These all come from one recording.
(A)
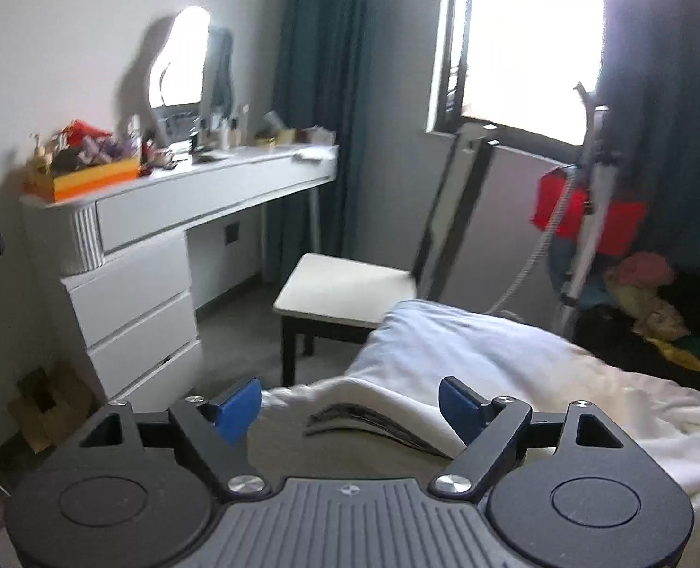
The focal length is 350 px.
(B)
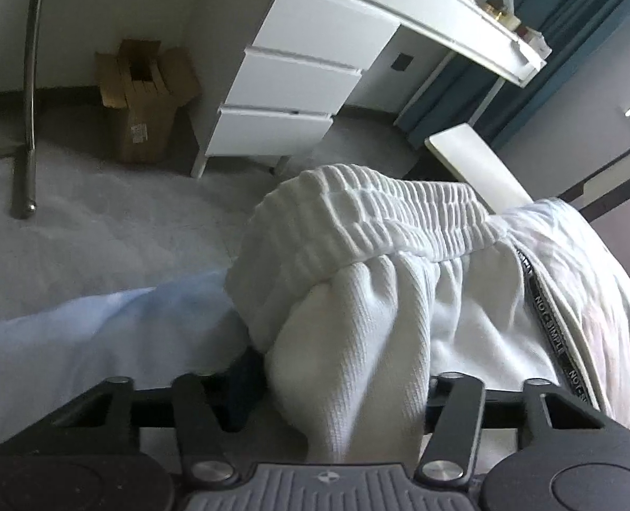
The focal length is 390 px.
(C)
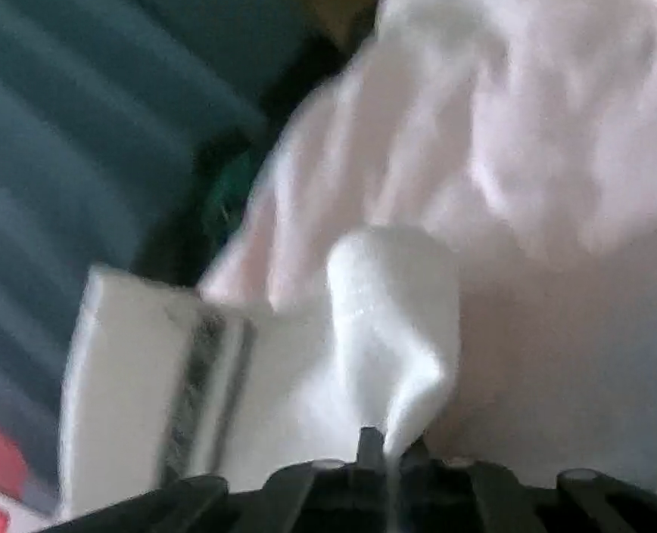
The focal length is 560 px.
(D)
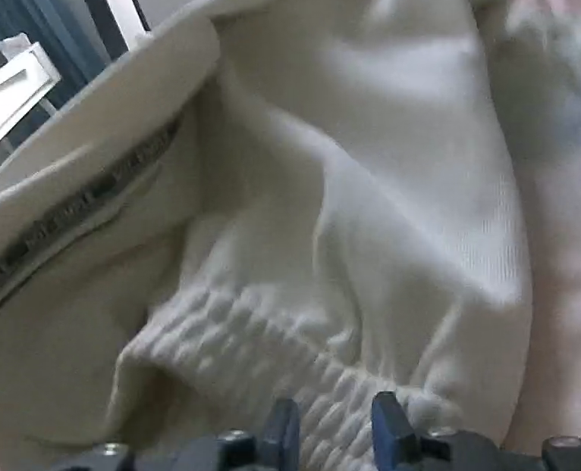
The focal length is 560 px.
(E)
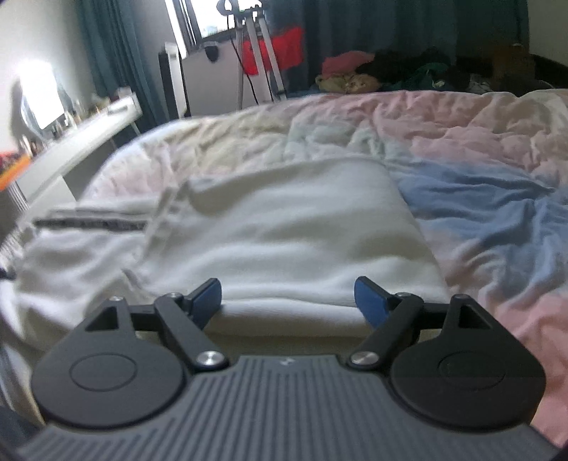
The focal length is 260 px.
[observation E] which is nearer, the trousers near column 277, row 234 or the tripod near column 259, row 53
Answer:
The trousers.
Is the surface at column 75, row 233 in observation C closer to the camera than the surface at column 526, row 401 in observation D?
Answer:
No.
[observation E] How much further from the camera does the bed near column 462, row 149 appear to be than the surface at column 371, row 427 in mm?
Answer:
322 mm.
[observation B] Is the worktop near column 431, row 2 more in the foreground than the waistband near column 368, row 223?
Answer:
No.
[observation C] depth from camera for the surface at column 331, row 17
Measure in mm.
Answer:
1300 mm.
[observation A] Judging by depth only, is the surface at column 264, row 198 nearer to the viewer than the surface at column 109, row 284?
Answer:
No.
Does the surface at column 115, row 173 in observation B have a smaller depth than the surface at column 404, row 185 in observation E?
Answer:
No.
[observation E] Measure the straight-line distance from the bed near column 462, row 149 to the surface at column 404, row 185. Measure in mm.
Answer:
166 mm.
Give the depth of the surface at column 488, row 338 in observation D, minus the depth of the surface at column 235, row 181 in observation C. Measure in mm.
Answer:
-939 mm.
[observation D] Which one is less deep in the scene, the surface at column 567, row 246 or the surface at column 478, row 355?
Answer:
The surface at column 478, row 355.
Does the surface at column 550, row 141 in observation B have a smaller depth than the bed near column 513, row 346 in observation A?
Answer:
No.
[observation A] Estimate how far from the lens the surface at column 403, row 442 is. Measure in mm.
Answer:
213 mm.
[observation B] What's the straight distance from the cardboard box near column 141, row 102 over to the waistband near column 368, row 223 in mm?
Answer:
923 mm.
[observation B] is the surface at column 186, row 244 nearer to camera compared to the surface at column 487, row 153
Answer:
Yes.
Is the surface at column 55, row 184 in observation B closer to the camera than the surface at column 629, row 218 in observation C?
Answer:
No.
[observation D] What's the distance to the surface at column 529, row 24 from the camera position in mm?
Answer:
388 mm.
